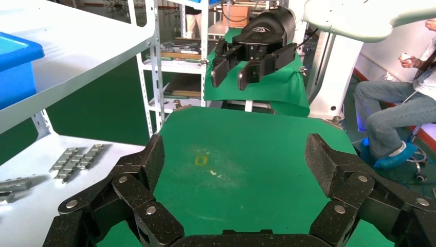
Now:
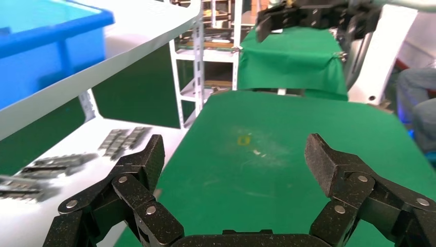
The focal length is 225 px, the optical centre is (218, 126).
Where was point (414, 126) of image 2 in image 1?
[368, 135]
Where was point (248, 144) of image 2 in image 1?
[205, 164]
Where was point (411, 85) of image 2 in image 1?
[366, 96]
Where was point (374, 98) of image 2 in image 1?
[335, 108]
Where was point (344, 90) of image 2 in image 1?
[305, 103]
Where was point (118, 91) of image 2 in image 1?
[84, 100]
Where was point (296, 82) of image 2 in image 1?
[262, 95]
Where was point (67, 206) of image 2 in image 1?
on the gripper
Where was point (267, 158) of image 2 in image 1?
[223, 178]
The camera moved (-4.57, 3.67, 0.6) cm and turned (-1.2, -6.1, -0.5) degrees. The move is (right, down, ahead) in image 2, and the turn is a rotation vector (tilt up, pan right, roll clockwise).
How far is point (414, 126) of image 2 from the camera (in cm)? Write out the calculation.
In image 1: (368, 135)
Lens distortion: small
Corrected for the turn = (368, 135) rotated by (1.2, 6.1, 0.5) degrees = (405, 132)
Disparity in x = 405 - 414 = -9 px, too small to triangulate
Depth ≈ 132.8 cm
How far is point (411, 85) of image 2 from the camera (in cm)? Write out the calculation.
In image 1: (366, 96)
Lens distortion: small
Corrected for the turn = (366, 96) rotated by (1.2, 6.1, 0.5) degrees = (404, 90)
Disparity in x = 404 - 411 = -7 px, too small to triangulate
Depth ≈ 145.4 cm
